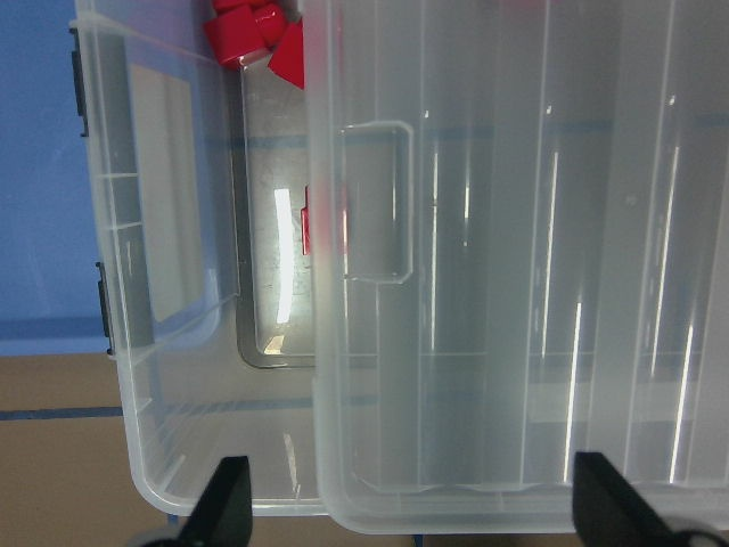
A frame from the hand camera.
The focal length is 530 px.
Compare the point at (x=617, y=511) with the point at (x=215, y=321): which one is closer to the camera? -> The point at (x=617, y=511)
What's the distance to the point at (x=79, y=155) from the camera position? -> 43.8 cm
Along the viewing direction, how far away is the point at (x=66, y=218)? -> 44.9 cm
